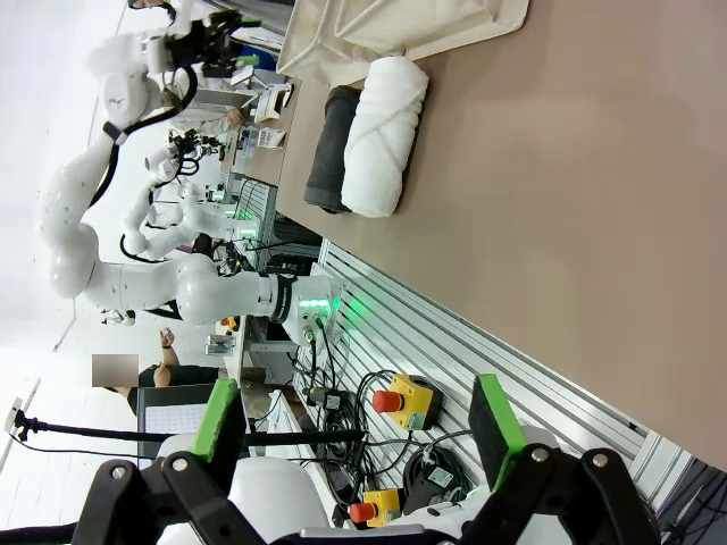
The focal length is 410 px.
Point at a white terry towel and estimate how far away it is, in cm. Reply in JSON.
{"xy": [377, 150], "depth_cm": 51.0}
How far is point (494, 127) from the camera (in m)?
0.403
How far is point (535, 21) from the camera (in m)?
0.346
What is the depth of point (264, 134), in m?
2.368
